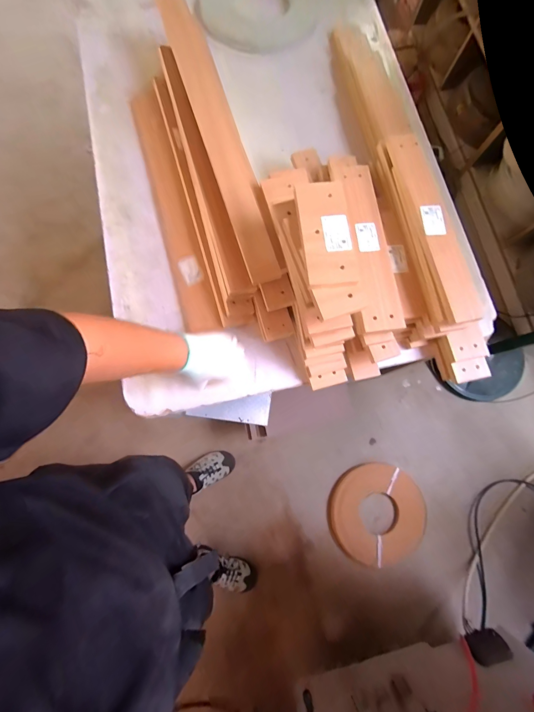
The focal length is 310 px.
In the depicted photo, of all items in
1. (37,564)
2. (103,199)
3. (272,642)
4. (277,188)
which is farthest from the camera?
(272,642)

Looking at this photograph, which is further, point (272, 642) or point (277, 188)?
point (272, 642)

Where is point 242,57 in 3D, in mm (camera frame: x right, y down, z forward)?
(-68, -830, 868)

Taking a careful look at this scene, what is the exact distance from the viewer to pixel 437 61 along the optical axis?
1.690 meters

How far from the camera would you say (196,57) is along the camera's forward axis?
72.7 centimetres

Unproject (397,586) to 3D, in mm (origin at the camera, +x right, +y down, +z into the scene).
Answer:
(557, 979, 1324)

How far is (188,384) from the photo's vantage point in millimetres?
642

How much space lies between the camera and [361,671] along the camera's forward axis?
1.019 meters

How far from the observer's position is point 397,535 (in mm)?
1254

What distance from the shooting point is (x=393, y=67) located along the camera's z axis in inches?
33.97

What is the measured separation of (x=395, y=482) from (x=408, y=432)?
0.218m

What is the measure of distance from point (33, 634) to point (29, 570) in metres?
0.034

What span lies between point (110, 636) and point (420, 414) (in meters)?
1.374

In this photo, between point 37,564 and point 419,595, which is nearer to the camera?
point 37,564

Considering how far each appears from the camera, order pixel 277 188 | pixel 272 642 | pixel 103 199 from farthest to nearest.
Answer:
1. pixel 272 642
2. pixel 103 199
3. pixel 277 188

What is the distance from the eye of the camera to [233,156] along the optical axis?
684 mm

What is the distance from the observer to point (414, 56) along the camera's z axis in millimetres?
1683

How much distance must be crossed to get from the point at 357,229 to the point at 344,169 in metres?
0.145

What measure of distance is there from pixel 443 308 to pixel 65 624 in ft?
2.102

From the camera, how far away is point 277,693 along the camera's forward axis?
114.1 centimetres

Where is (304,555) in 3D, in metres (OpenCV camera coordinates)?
(0.145, 0.779, 1.215)

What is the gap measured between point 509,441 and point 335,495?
0.779m
